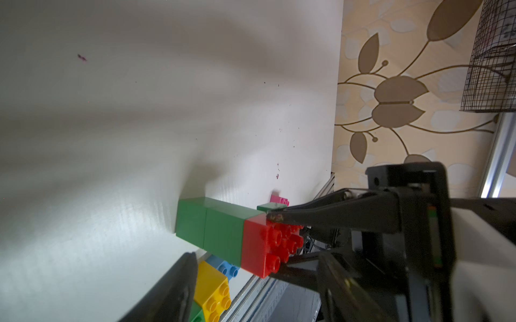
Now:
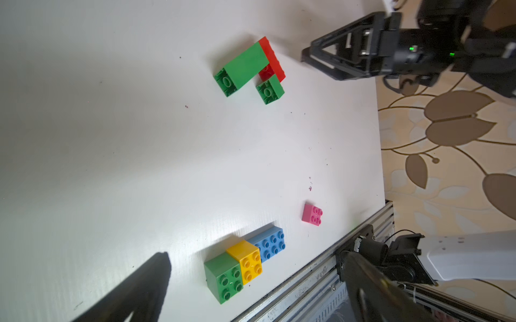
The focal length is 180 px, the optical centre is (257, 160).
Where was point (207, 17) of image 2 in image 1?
out of view
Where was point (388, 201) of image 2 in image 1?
[331, 173]
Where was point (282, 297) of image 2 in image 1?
[244, 299]
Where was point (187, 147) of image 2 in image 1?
[94, 146]
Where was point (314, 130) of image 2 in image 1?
[286, 107]
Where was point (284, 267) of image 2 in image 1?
hidden
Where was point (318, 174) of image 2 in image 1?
[285, 158]
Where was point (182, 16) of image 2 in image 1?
out of view
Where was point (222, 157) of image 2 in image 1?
[167, 155]
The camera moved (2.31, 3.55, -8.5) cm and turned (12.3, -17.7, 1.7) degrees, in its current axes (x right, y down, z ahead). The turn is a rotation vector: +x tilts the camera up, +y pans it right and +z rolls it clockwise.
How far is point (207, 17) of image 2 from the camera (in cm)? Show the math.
In image 1: out of view, so can't triangulate
Estimated depth ≈ 24.3 cm
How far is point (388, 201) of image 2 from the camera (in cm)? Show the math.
In image 1: (331, 173)
Lens distortion: small
Without the rotation = (331, 173) rotated by (-12.3, 17.7, -1.7) degrees = (415, 217)
Shift in x = 415 - 388 = 27 px
Pixels from centre = 415 - 257 = 158 px
Depth = (focal length × move right - pixels from centre × move ahead) / shift = (180 × 2.31 - 158 × (-8.5)) / 27 = (415.8 - (-1343)) / 27 = 1758.8 / 27 = 65.1 cm
